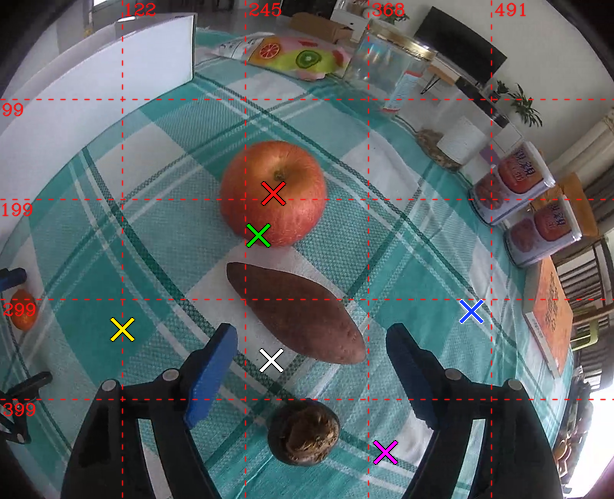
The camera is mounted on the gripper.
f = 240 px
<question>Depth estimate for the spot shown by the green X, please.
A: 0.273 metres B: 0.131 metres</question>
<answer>B: 0.131 metres</answer>
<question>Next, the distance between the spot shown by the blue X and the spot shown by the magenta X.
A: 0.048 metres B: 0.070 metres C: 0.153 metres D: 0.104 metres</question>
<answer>C: 0.153 metres</answer>
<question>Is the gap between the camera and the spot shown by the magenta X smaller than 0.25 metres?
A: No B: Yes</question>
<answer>B: Yes</answer>
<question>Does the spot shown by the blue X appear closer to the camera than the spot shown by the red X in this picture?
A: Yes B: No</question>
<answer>B: No</answer>
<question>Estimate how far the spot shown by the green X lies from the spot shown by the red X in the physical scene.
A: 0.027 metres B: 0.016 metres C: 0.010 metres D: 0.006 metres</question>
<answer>A: 0.027 metres</answer>
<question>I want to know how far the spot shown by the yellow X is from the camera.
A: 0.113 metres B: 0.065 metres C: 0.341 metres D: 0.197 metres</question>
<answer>A: 0.113 metres</answer>
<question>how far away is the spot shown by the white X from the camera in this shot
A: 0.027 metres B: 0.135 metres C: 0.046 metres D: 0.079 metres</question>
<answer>B: 0.135 metres</answer>
